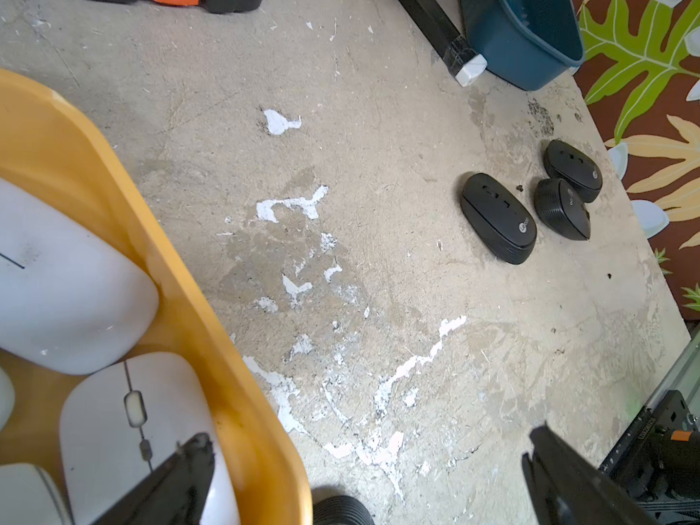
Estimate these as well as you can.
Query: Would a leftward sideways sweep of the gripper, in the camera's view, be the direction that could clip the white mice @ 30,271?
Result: Yes
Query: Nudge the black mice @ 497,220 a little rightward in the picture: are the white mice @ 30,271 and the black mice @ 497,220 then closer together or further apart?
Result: Further apart
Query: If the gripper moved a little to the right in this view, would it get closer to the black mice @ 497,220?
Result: Yes
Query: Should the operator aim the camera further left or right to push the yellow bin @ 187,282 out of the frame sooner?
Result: Right
